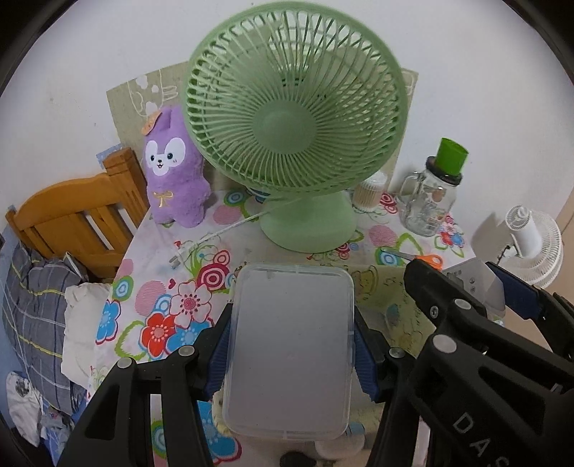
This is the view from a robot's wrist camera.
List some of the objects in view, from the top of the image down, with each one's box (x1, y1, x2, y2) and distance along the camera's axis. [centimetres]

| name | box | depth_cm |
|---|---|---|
| green electric fan | [183, 2, 407, 253] | 14.1 |
| purple plush toy | [145, 106, 211, 228] | 33.0 |
| glass mason jar mug | [398, 170, 456, 237] | 33.9 |
| cotton swab container | [352, 171, 387, 212] | 38.6 |

